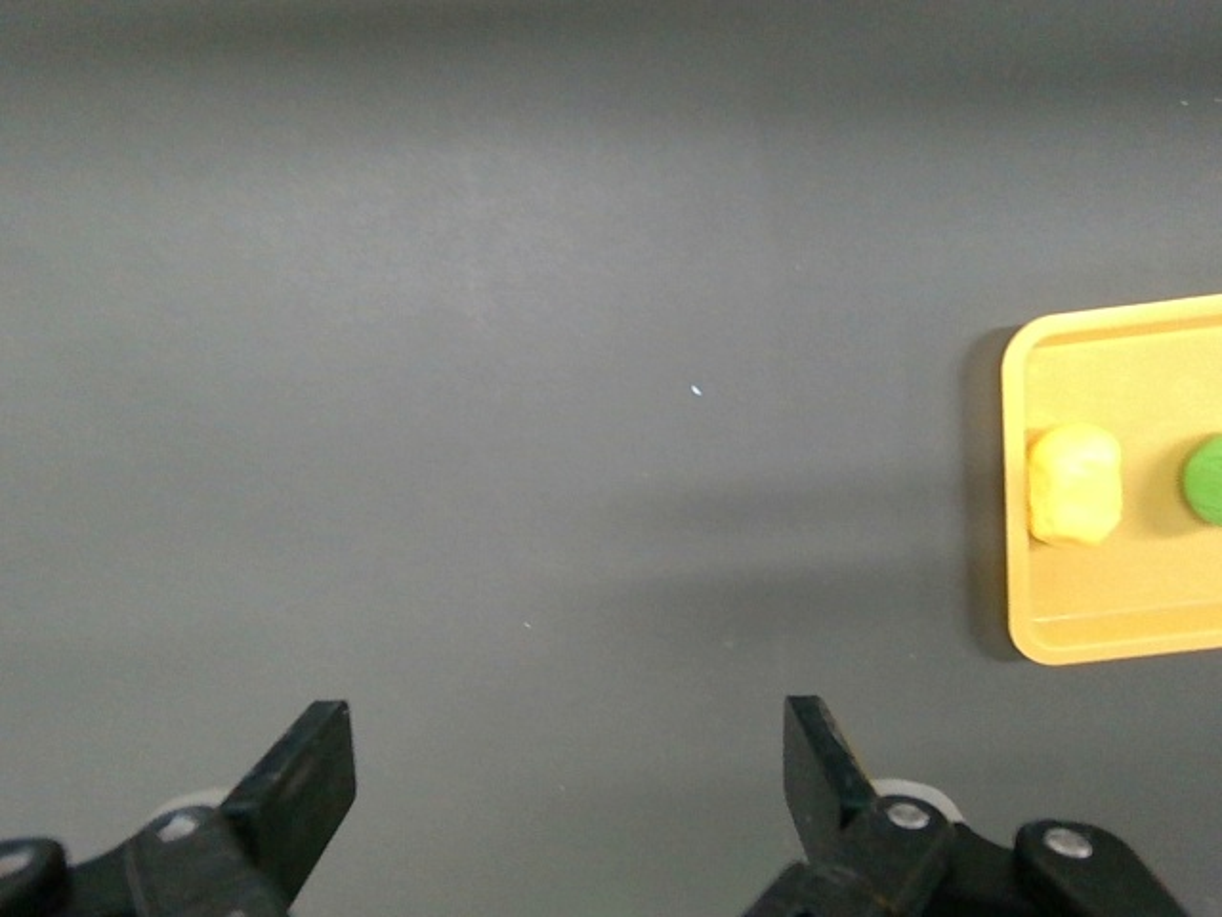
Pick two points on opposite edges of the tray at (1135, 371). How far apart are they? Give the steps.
Physical span ≈ 26.3 cm
Edge pixels: (1112, 308), (1112, 658)
Span in pixels = 658 − 308 = 350 px
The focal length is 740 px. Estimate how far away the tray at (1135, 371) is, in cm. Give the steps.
Depth = focal length × physical span / span in pixels = 740 × 26.3 / 350 = 55.6 cm
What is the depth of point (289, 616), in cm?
58.1
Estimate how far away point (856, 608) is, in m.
0.58
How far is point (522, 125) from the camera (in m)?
0.52
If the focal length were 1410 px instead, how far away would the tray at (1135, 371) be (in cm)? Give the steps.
Depth = focal length × physical span / span in pixels = 1410 × 26.3 / 350 = 106.0 cm
